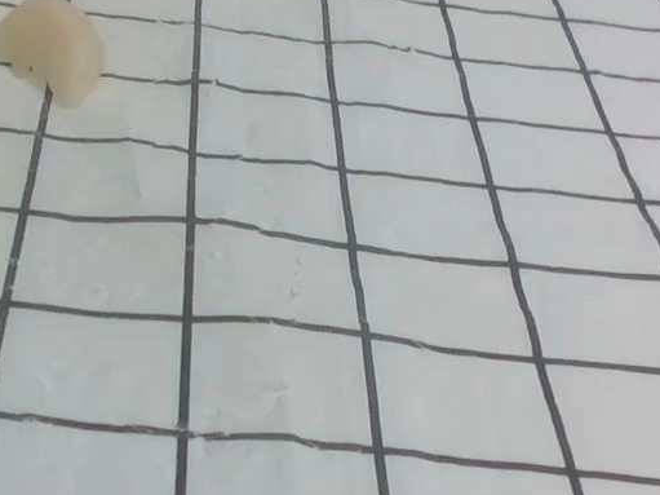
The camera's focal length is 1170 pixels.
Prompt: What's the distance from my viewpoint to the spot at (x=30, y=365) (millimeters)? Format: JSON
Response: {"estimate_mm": 284}

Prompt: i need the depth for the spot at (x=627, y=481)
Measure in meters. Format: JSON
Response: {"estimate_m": 0.292}

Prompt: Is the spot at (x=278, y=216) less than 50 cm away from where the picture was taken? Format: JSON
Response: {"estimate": true}

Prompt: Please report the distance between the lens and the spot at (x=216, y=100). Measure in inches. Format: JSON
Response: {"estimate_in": 15.7}

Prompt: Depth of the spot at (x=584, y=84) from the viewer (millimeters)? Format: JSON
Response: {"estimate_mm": 449}

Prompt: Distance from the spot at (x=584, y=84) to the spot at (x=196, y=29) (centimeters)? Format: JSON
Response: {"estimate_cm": 14.3}

